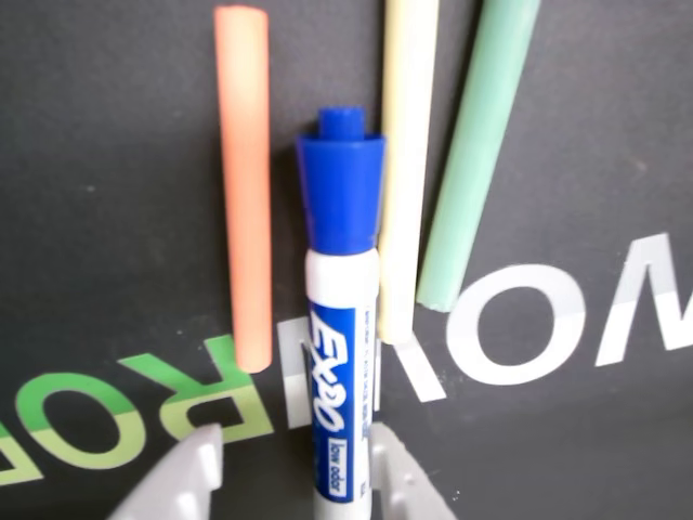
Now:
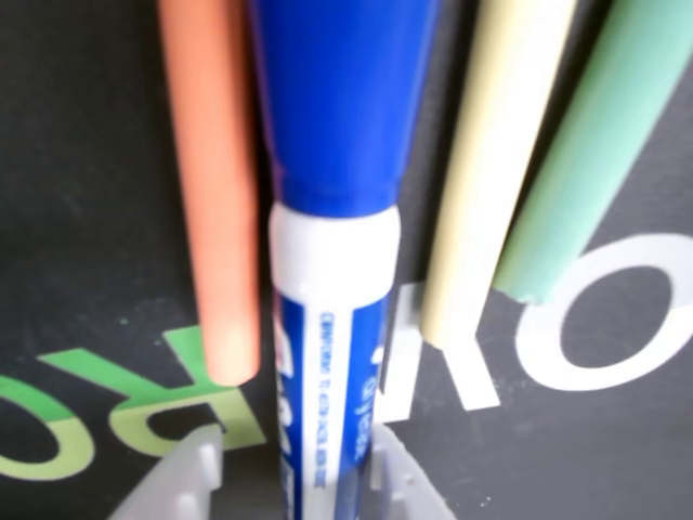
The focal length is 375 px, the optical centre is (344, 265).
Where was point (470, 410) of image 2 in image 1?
[424, 401]
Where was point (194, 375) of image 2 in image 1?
[222, 373]
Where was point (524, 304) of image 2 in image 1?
[447, 314]
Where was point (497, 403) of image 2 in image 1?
[444, 396]
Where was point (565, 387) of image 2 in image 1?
[492, 381]
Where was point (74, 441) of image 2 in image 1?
[131, 431]
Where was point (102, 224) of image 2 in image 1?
[173, 267]
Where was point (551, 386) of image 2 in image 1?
[481, 380]
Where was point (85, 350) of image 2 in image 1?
[151, 354]
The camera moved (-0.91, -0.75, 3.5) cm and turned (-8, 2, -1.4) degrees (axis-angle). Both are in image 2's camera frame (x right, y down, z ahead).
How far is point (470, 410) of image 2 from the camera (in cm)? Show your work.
Same point in image 1: (424, 401)
Lens distortion: small
Without the rotation = (424, 401) rotated by (8, -2, 1.4) degrees = (405, 345)
Shift in x = 405 - 470 = -65 px
Pixels from centre = 405 - 344 = 61 px
Depth = (focal length · move right - pixels from centre · move ahead) / shift = (375 · (-0.91) - 61 · 3.5) / (-65) = (-341.25 - 213.5) / (-65) = -554.75 / (-65) = 8.5 cm
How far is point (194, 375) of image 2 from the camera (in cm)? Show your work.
Same point in image 1: (222, 373)
Lens distortion: small
Without the rotation = (222, 373) rotated by (8, -2, 1.4) degrees = (209, 316)
Shift in y = 316 - 375 = -59 px
Pixels from centre = 316 - 265 = 51 px
Depth = (focal length · move down - pixels from centre · move ahead) / shift = (375 · (-0.75) - 51 · 3.5) / (-59) = (-281.25 - 178.5) / (-59) = -459.75 / (-59) = 7.8 cm
